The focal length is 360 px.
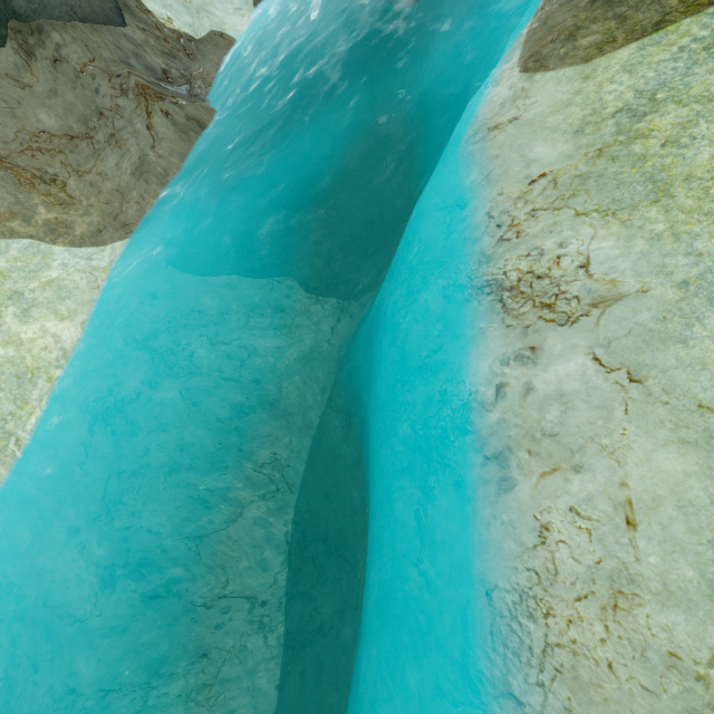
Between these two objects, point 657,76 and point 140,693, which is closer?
point 657,76

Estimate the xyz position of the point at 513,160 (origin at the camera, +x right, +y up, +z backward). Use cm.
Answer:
(253, 318, -576)

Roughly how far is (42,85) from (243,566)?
736 inches

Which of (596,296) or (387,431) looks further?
(387,431)

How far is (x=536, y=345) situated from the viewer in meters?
4.45

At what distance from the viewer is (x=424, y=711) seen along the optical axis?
4.29 m

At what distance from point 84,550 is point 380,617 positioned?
31.6 feet

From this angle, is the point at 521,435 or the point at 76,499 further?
the point at 76,499

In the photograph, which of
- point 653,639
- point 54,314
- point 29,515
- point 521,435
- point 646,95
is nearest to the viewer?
point 653,639

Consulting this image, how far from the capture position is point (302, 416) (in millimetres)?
12195

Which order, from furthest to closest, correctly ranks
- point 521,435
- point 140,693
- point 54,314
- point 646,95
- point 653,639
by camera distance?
point 54,314, point 140,693, point 646,95, point 521,435, point 653,639

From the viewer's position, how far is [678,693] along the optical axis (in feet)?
9.15

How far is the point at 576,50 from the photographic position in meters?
5.80

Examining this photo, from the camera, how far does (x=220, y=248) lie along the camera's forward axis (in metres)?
13.8

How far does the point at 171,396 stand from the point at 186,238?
6204 millimetres

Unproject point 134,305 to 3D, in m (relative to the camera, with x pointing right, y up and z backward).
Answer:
(-7.66, 1.78, -12.28)

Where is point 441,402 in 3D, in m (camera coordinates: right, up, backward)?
(1.26, -0.68, -5.34)

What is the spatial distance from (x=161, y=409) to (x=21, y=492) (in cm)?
447

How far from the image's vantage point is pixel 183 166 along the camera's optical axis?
13.2 meters

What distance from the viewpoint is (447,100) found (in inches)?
481

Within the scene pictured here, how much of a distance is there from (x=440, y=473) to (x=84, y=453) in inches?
442

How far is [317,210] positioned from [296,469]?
10766 millimetres

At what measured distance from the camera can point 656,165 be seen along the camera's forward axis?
4.42 metres
